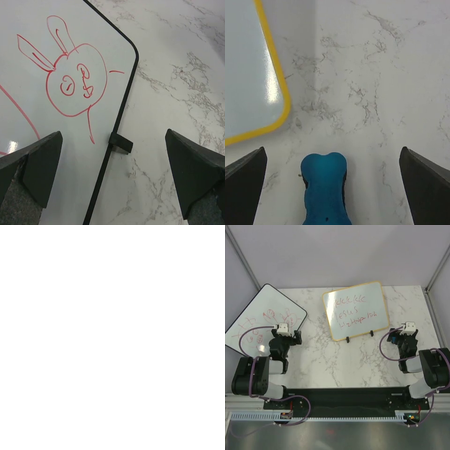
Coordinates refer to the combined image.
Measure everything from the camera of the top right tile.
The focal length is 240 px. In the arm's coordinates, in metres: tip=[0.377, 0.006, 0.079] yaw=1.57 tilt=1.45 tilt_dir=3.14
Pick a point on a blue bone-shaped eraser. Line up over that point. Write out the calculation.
Blue bone-shaped eraser: pixel (324, 200)
Where the gripper would land: (332, 183)
Error right in the image ≈ -0.007 m
Error up in the image ≈ -0.013 m
Image right, in the arm's axes = (cos(yaw), sin(yaw)) = (cos(1.57), sin(1.57)) = (0.001, 1.000)
Image up, in the arm's axes = (-sin(yaw), cos(yaw)) = (-1.000, 0.001)
Move = error right × image right + error up × image up = -0.007 × (0.001, 1.000) + (-0.013) × (-1.000, 0.001) = (0.013, -0.007) m
Goal = tip + move = (0.377, 0.006) + (0.013, -0.007) = (0.390, -0.001) m
Length of the move = √(0.013² + (-0.007)²) = 0.015 m
Lined up before moving (within 0.02 m)? 0.015 < 0.02, so yes
